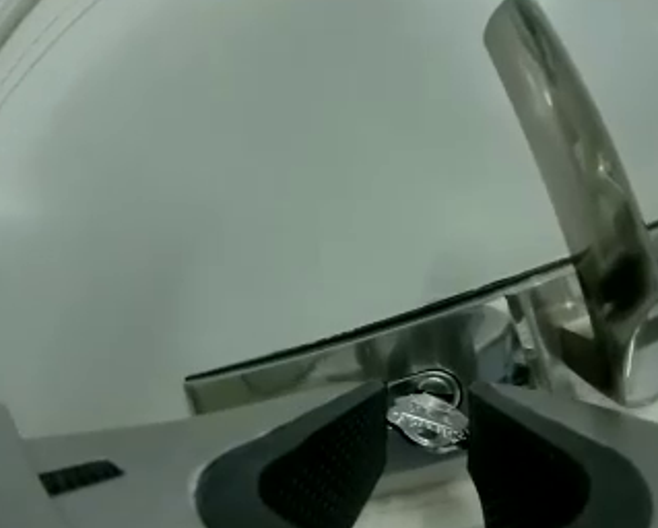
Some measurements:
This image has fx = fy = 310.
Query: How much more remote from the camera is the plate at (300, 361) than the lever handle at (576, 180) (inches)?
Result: 3.6 in.
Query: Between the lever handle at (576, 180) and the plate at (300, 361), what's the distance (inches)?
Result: 5.5 in.
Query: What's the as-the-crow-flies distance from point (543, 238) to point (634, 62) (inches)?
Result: 5.0 in.
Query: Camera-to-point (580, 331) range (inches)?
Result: 3.9 in.
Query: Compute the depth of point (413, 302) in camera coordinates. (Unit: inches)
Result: 5.6 in.
